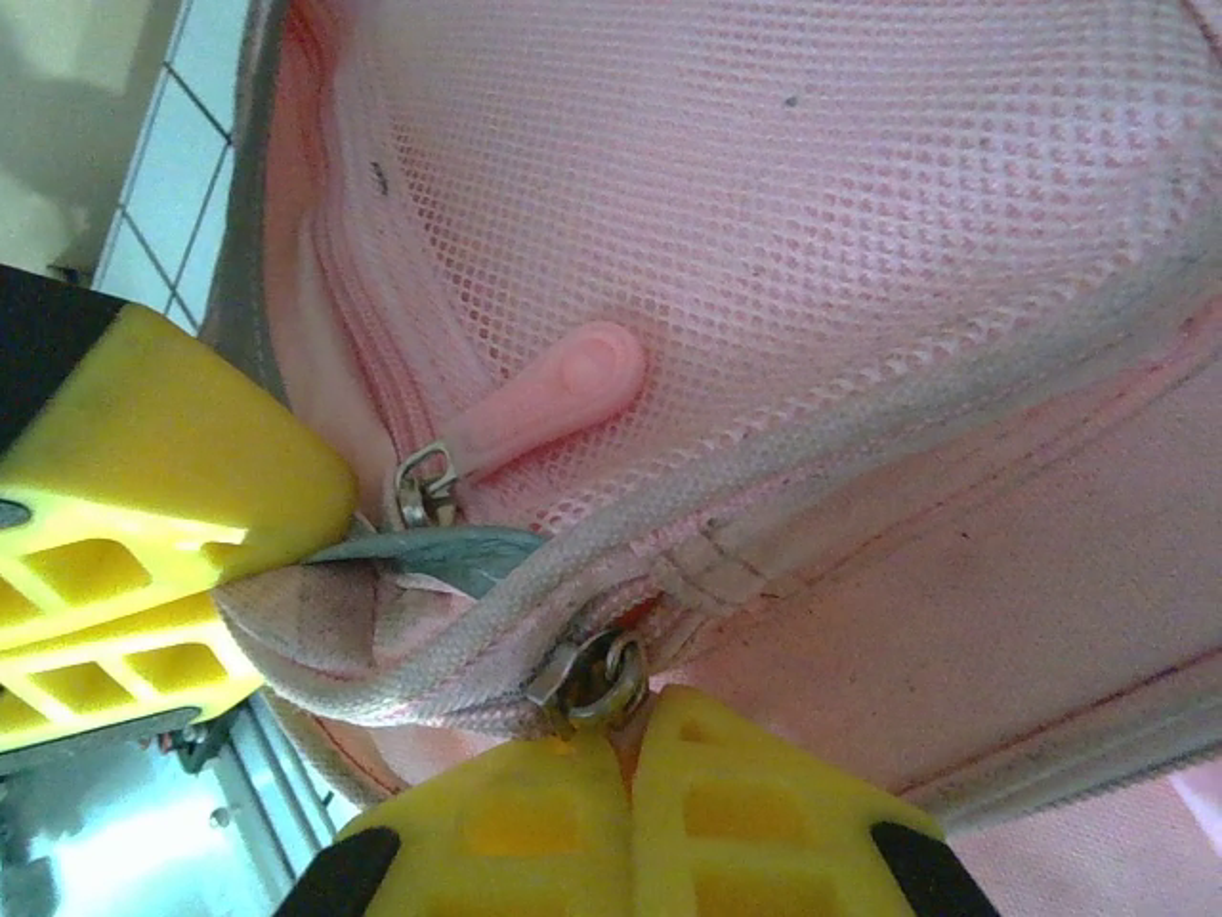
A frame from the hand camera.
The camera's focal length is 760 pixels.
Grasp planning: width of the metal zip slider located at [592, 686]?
1.3 centimeters
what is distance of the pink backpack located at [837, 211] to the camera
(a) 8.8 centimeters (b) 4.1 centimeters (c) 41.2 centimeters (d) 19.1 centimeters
a
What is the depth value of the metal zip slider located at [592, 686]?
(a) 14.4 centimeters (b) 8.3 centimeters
b
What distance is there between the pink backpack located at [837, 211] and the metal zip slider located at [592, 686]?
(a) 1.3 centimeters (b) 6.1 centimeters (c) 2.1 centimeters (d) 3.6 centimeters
b
